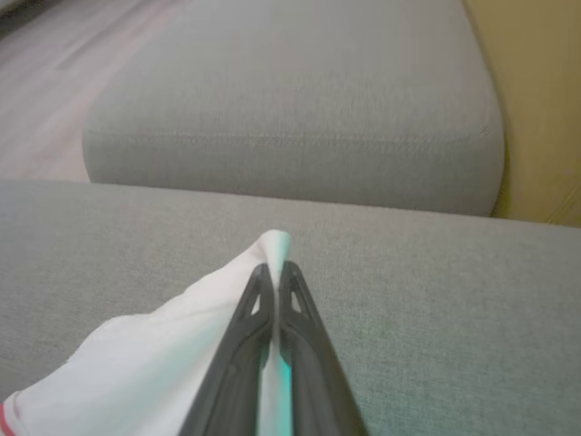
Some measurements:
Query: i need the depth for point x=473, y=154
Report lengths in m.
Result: ~0.359 m
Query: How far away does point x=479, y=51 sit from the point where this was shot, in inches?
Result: ~17.9 in
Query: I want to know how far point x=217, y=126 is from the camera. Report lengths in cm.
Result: ~38.7 cm
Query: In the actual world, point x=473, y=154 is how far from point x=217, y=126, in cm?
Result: ~28.8 cm
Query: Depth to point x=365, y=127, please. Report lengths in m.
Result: ~0.358 m
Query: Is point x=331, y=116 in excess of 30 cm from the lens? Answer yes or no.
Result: Yes
